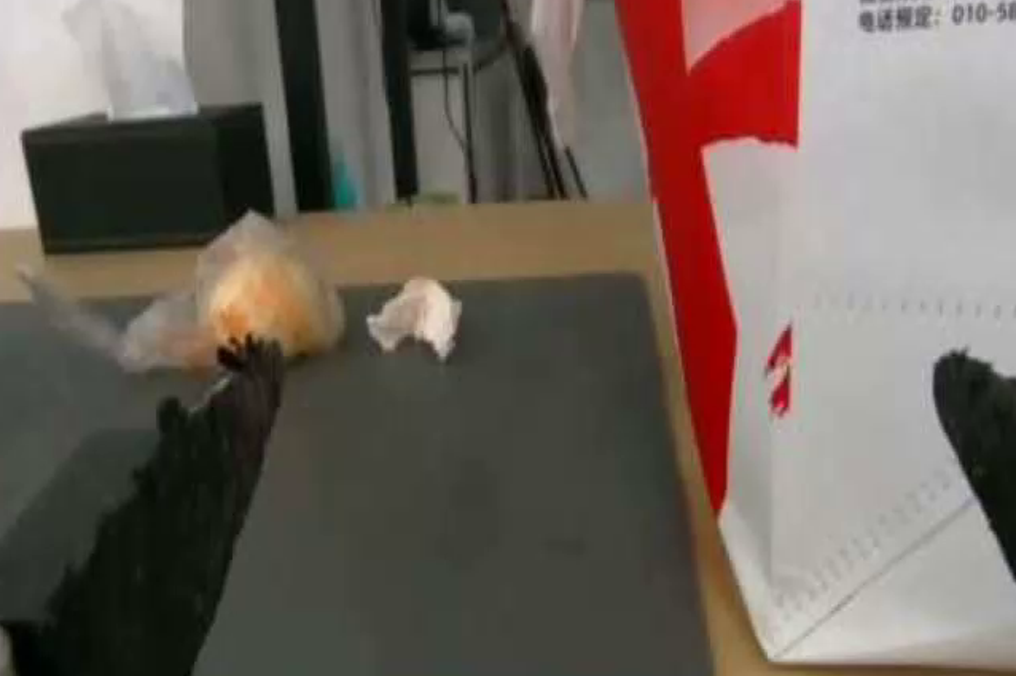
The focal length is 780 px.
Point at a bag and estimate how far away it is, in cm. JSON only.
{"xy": [965, 48], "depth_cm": 21.6}
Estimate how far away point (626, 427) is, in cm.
41.7
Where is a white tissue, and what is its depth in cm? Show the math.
Pixel: (424, 310)
Edge pixels: (380, 310), (457, 322)
Size in the image = sqrt((457 - 380)**2 + (322 - 310)**2) = 78 px
True size ~ 5.2 cm
Depth = focal length * true size / size in the image = 780 * 5.2 / 78 = 52.0 cm
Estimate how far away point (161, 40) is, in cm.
77.2
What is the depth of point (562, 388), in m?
0.46
